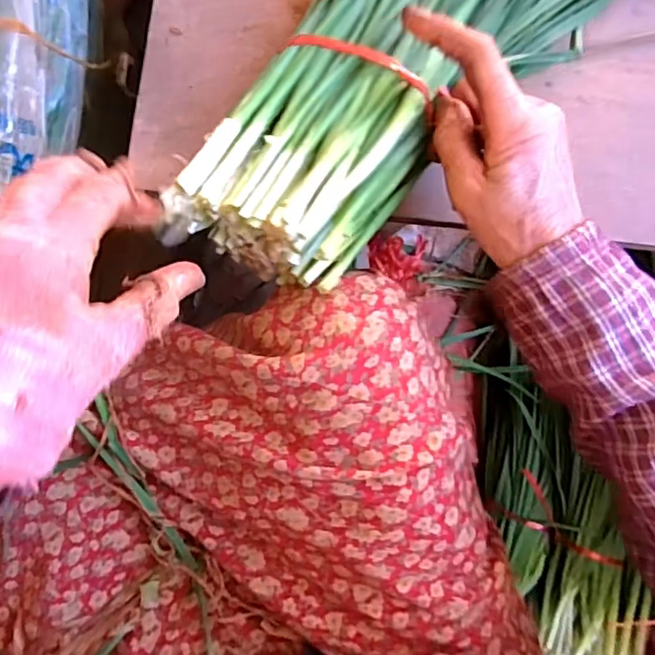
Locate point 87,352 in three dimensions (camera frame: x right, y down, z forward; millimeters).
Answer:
(-101, 10, 232)

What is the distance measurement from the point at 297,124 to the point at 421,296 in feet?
1.621

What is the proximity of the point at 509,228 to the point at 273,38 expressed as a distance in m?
0.226

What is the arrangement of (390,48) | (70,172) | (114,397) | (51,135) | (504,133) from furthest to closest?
(51,135), (114,397), (390,48), (504,133), (70,172)

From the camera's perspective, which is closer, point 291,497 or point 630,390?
point 630,390

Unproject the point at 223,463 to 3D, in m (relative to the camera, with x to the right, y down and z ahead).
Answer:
(-0.065, 0.081, 0.352)

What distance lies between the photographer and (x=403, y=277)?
2.450 feet

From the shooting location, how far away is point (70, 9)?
41.7 centimetres

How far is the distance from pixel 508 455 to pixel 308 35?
566mm

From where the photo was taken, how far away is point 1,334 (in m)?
0.213

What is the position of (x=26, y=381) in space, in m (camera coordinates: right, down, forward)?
(-0.119, 0.021, 0.216)

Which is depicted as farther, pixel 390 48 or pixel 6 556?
pixel 6 556

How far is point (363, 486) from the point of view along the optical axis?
313 millimetres

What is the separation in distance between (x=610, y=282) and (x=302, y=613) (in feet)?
0.837

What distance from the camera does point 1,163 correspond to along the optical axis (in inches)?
11.70

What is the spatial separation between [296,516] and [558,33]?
14.05 inches

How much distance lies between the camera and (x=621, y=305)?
0.295 m

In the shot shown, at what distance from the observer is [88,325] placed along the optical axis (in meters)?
0.231

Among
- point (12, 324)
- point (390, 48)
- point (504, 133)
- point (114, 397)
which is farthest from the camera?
point (114, 397)

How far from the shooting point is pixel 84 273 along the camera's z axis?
23.0cm

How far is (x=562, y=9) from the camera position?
39.1cm

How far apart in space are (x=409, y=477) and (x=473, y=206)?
0.146 m

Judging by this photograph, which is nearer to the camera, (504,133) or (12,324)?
(12,324)
